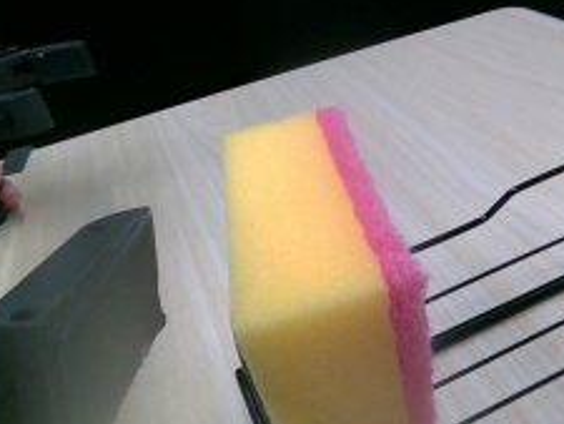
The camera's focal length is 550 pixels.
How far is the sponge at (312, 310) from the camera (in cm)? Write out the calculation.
True size ≈ 3.1 cm
Opposite edges: (231, 317), (424, 302)
Apparent size = √((424 − 231)² + (317 − 302)²) = 194 px
Depth = focal length × true size ÷ apparent size = 550 × 3.1 ÷ 194 = 8.8 cm
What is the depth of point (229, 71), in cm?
92.7
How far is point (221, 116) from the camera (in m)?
0.474
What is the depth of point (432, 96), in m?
0.445
